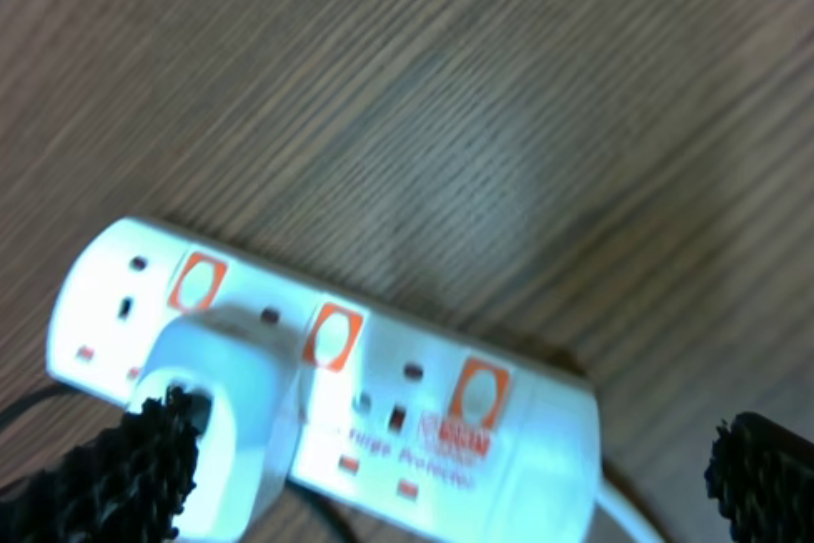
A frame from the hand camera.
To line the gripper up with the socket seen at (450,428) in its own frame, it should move 6mm left and 59mm down.
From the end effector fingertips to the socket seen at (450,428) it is 88mm.
